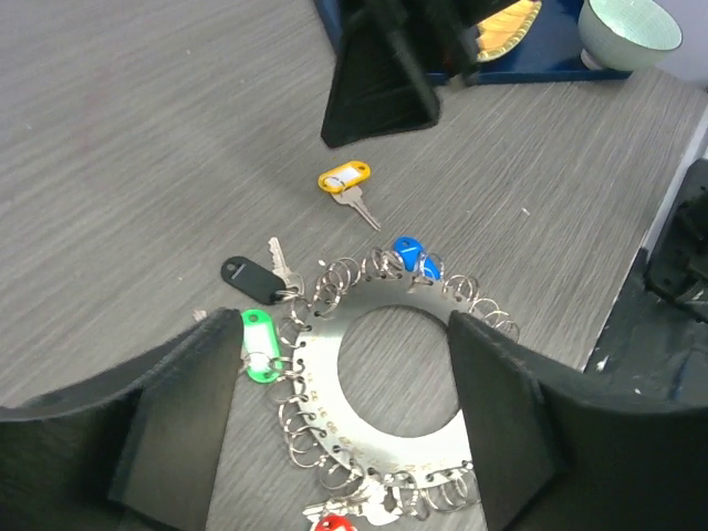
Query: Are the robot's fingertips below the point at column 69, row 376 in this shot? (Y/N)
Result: N.
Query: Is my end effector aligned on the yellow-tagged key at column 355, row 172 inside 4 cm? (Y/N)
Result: N.
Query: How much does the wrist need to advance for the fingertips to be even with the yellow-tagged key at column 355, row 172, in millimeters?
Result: Roughly 205 mm.
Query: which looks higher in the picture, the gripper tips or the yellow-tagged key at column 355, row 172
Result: The yellow-tagged key at column 355, row 172 is higher in the picture.
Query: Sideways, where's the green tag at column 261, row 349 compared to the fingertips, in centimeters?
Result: It comes to 5.4 cm to the left.
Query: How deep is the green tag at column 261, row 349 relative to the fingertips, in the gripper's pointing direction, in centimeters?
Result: I'd say 5.1 cm.
